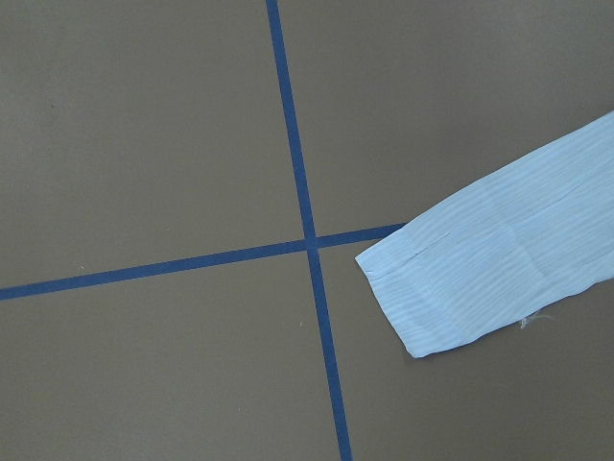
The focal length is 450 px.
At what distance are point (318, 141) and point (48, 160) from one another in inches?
9.48

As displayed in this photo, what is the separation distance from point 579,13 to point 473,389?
34.7 centimetres

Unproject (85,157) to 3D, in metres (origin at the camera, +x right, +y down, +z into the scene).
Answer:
(-0.197, -0.068, 0.397)

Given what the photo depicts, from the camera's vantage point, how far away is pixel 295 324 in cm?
38.9

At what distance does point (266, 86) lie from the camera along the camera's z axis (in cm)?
39.8

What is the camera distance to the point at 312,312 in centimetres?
38.9

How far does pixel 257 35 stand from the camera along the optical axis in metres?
0.40

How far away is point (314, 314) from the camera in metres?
0.39

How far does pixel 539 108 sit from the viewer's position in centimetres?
39.4

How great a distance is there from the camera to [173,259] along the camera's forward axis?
15.43 inches

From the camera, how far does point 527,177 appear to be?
0.39 meters

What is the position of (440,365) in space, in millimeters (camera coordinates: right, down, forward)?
(115, 114, 386)

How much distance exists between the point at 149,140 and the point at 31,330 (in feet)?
0.64

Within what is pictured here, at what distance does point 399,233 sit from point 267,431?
0.21 meters

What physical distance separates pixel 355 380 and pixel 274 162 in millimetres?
203

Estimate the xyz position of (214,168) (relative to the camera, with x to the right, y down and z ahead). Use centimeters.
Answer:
(-8.2, -5.7, 39.5)

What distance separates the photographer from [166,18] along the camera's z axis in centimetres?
40.2

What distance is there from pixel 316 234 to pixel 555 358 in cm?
23.3
